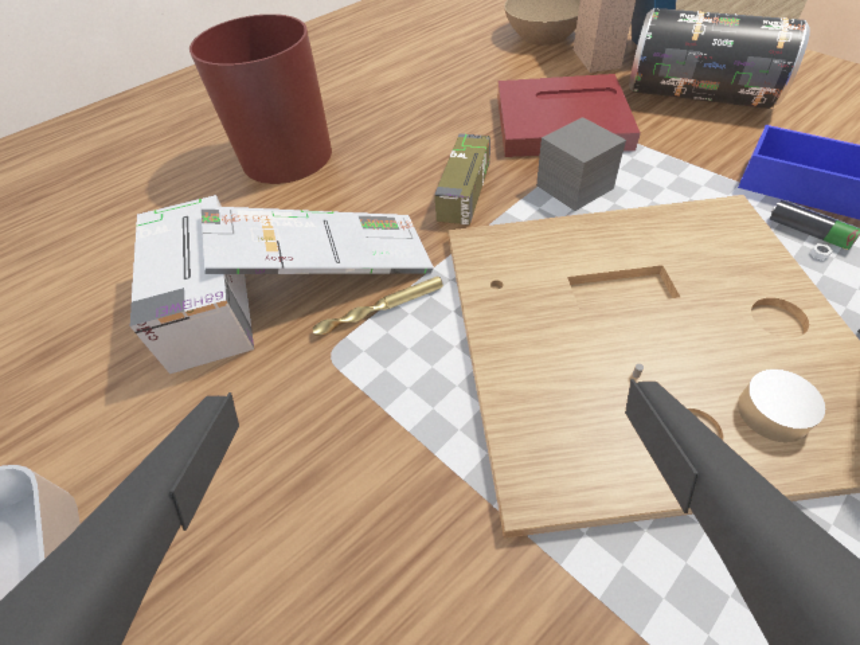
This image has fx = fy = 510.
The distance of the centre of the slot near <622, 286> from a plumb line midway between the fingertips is 18.2 cm.
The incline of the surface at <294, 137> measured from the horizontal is 88°.
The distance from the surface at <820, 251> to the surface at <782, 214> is 3.5 cm.
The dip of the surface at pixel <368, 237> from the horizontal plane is 21°.
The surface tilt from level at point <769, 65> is 68°.
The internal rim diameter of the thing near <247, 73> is 8.2 cm.
